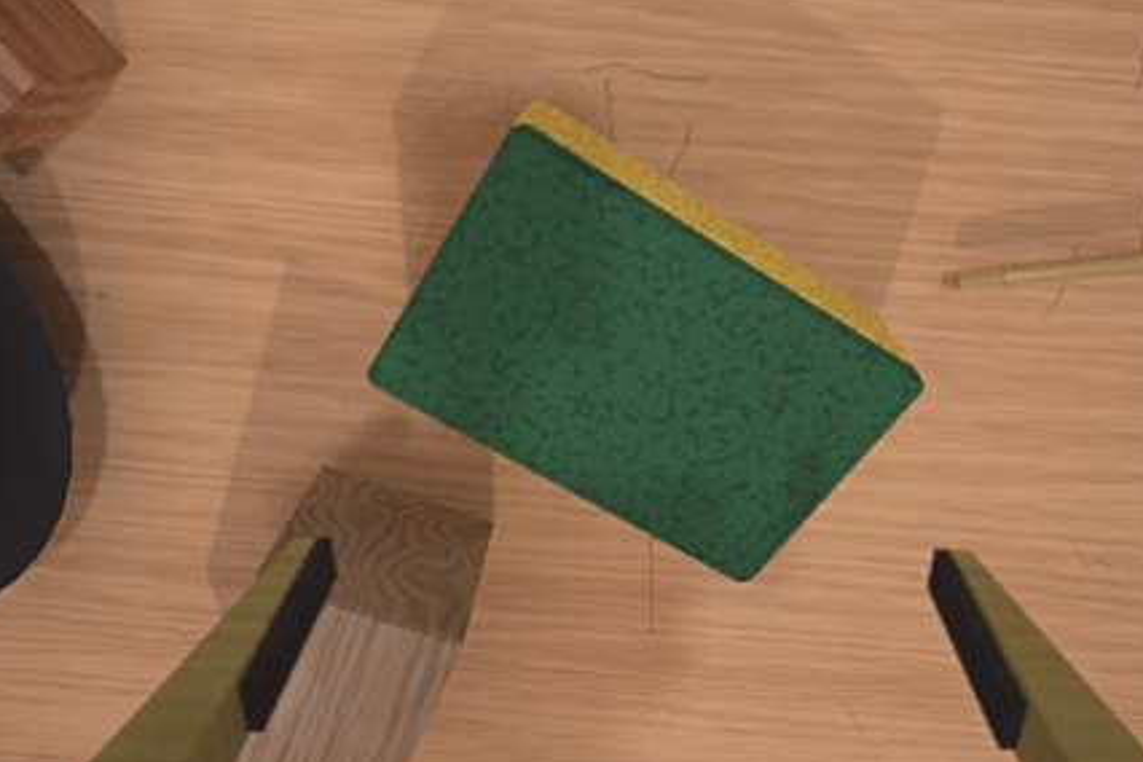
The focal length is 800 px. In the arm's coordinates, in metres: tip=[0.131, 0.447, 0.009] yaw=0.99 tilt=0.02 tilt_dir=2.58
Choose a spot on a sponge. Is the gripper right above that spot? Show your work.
Sponge: pixel (642, 350)
Where the gripper would land: (632, 364)
Error right in the image ≈ 0.002 m
Error up in the image ≈ 0.002 m
Image right, in the arm's axes = (cos(yaw), sin(yaw)) = (cos(0.99), sin(0.99)) = (0.549, 0.836)
Image up, in the arm's axes = (-sin(yaw), cos(yaw)) = (-0.836, 0.549)
Move = error right * image right + error up * image up = 0.002 * (0.549, 0.836) + 0.002 * (-0.836, 0.549) = (-0.001, 0.003) m
Target = tip + move = (0.131, 0.447) + (-0.001, 0.003) = (0.130, 0.450) m
Distance to move = sqrt((-0.001)^2 + 0.003^2) = 0.003 m
Lined up (within 0.02 m)? 0.003 < 0.02, so yes
